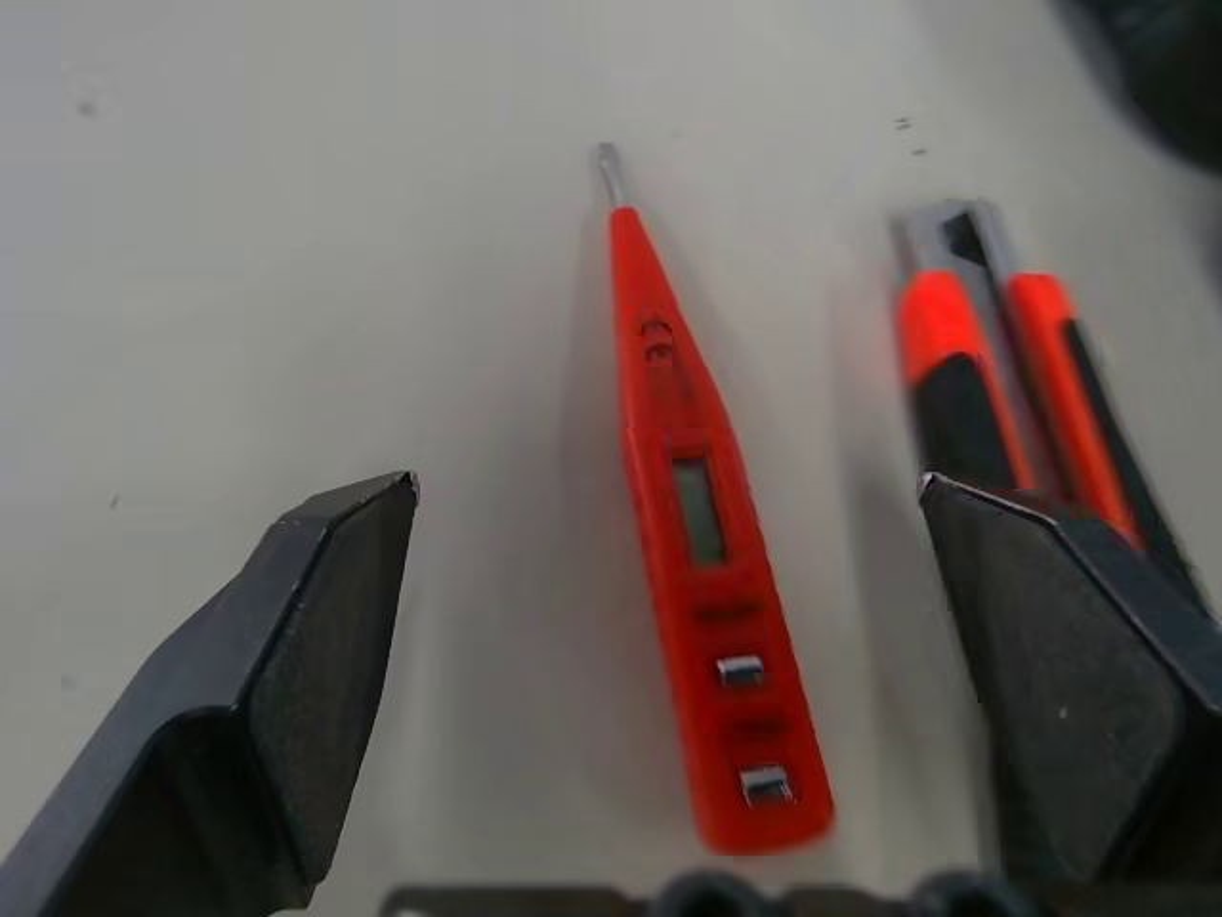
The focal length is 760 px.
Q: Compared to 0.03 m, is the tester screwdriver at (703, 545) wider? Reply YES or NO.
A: NO
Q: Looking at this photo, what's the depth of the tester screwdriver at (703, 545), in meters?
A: 0.10
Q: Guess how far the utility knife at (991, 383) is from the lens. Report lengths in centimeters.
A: 12
